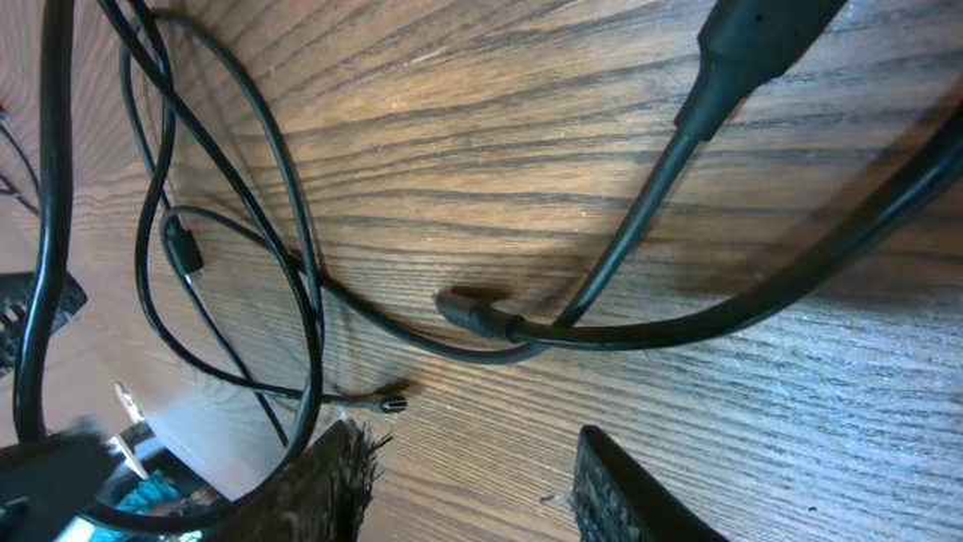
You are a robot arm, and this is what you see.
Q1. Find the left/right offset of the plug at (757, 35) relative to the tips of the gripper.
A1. Should be 4.0 cm to the right.

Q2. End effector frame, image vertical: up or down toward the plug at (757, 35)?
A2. Move the hand up.

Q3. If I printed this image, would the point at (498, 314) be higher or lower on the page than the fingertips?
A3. The point at (498, 314) is higher in the image.

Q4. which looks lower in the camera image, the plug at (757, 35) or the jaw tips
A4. In the camera image, the jaw tips appear lower than the plug at (757, 35).

